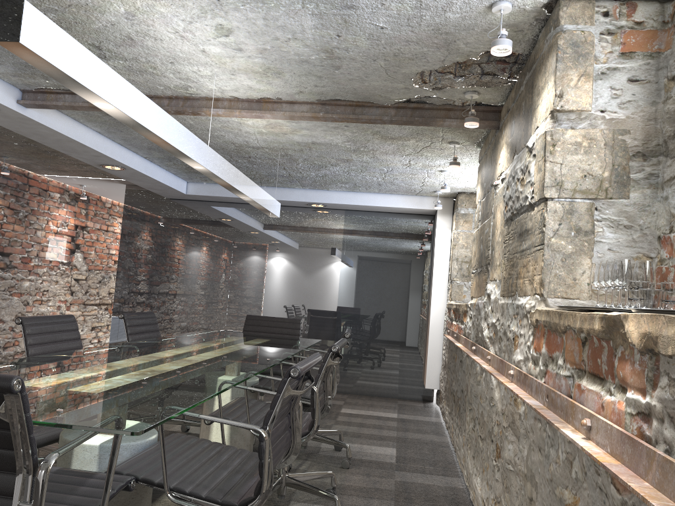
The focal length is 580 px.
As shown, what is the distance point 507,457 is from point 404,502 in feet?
3.43

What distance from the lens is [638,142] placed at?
1.96 meters

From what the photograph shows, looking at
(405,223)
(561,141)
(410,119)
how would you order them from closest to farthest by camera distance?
1. (561,141)
2. (410,119)
3. (405,223)

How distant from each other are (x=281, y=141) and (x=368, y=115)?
3.78 ft

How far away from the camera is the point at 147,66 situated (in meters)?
3.00

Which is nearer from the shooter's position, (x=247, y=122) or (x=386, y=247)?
(x=247, y=122)

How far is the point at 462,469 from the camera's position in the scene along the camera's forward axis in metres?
3.60

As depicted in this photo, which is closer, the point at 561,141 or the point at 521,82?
the point at 561,141

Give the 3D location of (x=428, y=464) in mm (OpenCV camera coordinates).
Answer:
(596, 1389, 3843)

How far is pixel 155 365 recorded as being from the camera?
7.99ft

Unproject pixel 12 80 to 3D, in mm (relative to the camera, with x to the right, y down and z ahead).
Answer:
(-1880, -1002, 3385)

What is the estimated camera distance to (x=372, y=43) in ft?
8.28

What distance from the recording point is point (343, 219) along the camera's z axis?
257 inches

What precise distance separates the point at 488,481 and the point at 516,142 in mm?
1550

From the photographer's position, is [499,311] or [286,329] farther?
[286,329]

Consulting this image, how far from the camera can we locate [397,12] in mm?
2225

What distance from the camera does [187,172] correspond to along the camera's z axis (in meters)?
5.82

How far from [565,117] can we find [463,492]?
2252mm

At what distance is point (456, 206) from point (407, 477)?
2.96m

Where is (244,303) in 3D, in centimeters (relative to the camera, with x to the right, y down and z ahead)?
(-105, 57, 657)

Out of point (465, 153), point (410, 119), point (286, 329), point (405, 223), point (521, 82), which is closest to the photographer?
point (521, 82)

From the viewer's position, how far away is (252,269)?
21.6ft

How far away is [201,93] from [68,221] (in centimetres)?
306
